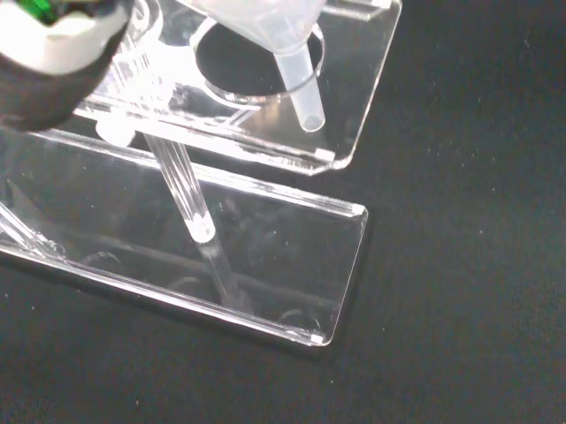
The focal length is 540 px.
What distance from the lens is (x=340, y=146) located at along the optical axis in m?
0.170

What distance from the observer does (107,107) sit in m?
0.187

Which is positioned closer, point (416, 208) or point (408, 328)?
point (408, 328)

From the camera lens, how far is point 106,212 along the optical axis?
1.213 feet

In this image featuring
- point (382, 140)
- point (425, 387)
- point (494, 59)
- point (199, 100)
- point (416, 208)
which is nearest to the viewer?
point (199, 100)

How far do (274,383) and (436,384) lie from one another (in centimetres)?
9.1

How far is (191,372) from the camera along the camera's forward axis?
0.317 meters

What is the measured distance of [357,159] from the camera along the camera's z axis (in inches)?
14.98

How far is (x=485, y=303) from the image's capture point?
32.6cm

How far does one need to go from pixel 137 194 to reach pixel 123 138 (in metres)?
0.163

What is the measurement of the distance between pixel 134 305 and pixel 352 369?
0.139 meters

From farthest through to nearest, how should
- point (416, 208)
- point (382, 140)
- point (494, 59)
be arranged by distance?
point (494, 59), point (382, 140), point (416, 208)

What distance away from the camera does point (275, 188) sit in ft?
1.214

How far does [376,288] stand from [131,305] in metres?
0.153

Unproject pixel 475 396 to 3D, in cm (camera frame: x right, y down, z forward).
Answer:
(10.5, 10.2, 30.2)

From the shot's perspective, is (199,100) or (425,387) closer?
(199,100)

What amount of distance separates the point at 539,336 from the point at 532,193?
0.096 m

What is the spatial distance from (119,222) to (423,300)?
0.669ft

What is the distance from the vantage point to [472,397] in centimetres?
30.1

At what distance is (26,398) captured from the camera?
1.035 ft

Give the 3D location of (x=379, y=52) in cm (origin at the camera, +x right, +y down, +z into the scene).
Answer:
(3.2, -5.5, 18.5)

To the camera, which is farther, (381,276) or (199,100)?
(381,276)

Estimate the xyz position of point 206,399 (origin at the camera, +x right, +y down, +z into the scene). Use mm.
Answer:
(-45, 106, 309)
